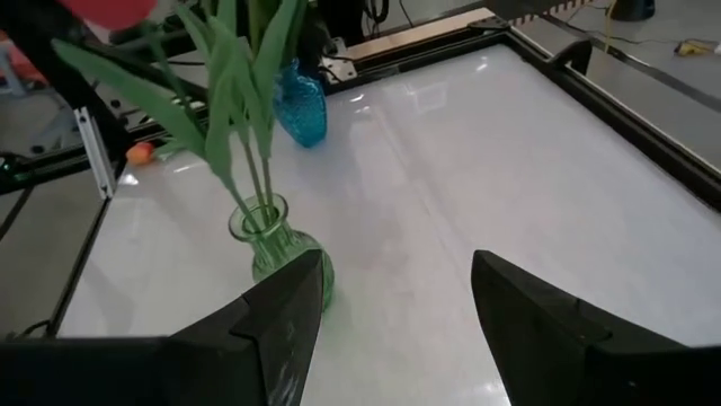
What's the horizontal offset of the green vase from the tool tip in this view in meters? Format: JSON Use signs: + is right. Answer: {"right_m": -0.084}
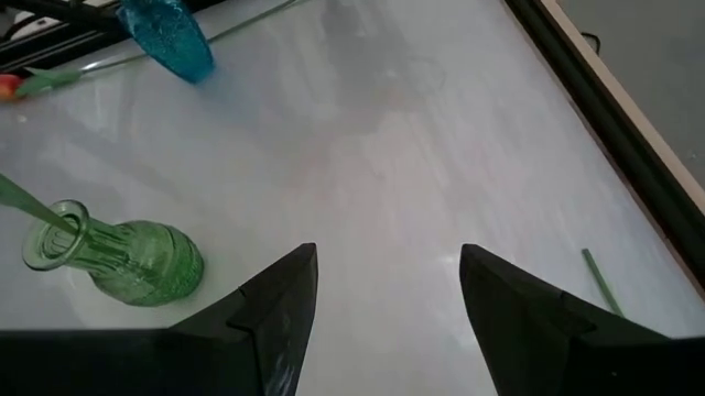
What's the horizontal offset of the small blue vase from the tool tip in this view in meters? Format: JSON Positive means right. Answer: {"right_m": -0.236}
